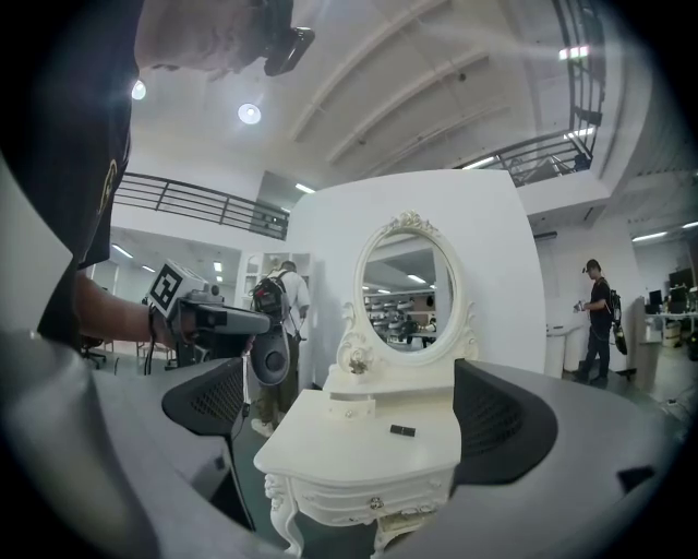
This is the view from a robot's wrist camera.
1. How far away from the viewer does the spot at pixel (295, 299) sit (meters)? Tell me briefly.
That's 1.6 metres.
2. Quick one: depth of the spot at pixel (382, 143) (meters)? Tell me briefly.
The spot at pixel (382, 143) sits about 3.9 metres away.
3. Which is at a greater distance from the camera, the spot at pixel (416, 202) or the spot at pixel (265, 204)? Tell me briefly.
The spot at pixel (265, 204), I'd say.
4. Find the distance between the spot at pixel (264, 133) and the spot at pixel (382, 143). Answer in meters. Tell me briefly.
Roughly 3.3 metres.
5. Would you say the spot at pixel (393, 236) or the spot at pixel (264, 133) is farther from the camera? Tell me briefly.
Looks like the spot at pixel (264, 133).
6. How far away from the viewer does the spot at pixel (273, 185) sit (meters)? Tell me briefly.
I'd estimate 3.9 metres.
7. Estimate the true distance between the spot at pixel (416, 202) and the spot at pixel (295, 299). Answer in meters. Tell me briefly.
Estimated: 1.4 metres.
